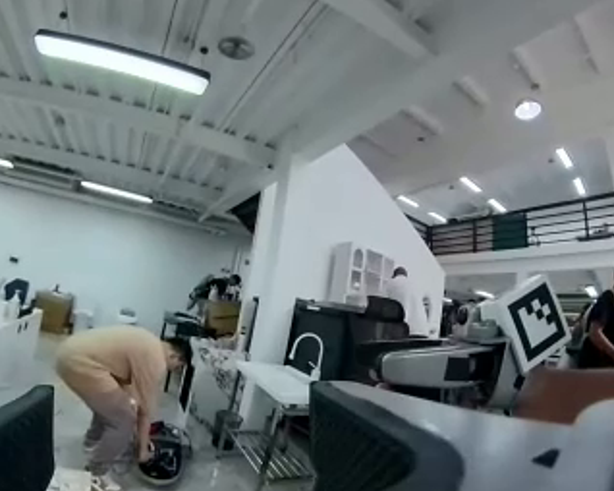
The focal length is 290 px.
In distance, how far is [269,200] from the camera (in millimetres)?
3685

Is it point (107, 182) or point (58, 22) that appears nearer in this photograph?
point (58, 22)

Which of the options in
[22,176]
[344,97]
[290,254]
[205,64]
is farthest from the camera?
[22,176]

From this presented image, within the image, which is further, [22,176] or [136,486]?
[22,176]

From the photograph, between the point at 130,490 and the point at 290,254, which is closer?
the point at 130,490

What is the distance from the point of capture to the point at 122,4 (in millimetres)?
1260

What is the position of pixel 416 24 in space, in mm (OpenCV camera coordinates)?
(750, -1277, 1595)

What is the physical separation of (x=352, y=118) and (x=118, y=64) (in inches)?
66.04

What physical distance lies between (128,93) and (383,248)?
4.059m

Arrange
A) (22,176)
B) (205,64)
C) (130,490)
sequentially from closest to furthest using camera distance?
(130,490) → (205,64) → (22,176)

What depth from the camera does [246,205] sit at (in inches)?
177.62

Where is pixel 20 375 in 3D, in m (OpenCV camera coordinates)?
(-2.618, 1.352, 1.730)

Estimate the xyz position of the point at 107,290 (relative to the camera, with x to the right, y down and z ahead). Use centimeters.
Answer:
(-321.5, 79.1, 397.0)

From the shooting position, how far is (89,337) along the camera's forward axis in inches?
48.03

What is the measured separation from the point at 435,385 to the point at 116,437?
70.79 inches

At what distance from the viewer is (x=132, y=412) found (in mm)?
1275

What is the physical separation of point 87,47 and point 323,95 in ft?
5.894

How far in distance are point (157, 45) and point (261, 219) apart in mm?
2317

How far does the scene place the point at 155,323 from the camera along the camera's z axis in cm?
443.0

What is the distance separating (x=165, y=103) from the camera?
2.367 meters

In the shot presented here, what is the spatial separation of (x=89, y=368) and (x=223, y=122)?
249.4cm

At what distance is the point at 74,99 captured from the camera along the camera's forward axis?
1.985 m

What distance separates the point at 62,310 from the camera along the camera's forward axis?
11.698 feet
